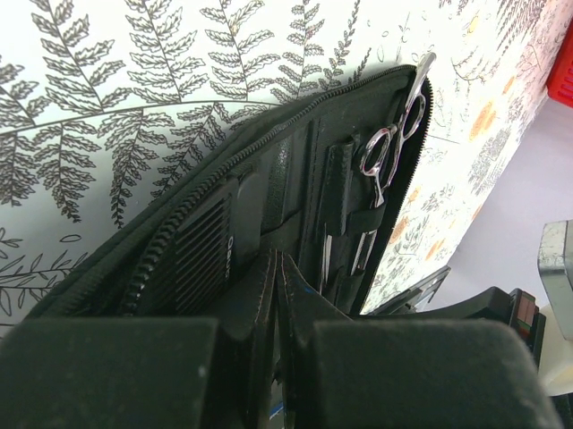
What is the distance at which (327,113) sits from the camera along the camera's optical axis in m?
0.137

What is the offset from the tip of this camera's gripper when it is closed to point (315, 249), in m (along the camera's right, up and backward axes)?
(0.021, 0.001, -0.041)

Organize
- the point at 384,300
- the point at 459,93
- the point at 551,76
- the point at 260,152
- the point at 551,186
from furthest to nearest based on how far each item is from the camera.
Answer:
the point at 551,186 → the point at 551,76 → the point at 384,300 → the point at 459,93 → the point at 260,152

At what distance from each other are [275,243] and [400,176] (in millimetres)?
99

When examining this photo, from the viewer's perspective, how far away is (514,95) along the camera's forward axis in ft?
1.315

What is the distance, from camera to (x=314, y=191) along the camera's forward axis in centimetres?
16.1

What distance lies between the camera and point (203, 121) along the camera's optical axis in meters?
0.106

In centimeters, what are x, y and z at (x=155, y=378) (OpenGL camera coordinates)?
(-1.1, -1.4, -3.1)

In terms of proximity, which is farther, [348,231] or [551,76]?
[551,76]

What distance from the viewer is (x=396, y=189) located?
21.4 cm

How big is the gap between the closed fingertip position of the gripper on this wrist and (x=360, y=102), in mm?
77

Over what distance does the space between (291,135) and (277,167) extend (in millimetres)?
13

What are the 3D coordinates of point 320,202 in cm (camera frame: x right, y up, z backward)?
(2.0, 0.7, -17.0)

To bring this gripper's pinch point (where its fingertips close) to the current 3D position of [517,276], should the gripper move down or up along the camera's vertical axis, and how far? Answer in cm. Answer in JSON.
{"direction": "down", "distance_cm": 9.7}

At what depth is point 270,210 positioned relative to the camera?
5.50 inches

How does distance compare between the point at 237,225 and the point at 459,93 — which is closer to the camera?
the point at 237,225

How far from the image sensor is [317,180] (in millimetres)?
157

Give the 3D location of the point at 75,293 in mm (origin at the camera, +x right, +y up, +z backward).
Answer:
(-47, -17, -80)

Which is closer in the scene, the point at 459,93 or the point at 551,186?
the point at 459,93

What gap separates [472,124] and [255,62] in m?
0.296

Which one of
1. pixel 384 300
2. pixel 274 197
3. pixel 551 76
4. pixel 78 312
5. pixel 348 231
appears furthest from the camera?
pixel 551 76

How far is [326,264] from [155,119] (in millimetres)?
137

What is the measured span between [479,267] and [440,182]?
469mm

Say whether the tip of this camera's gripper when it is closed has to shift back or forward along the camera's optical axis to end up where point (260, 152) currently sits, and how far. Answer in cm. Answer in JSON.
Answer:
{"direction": "back", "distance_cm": 4.1}

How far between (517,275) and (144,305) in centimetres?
78.2

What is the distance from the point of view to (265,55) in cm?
11.0

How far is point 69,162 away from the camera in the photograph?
83 millimetres
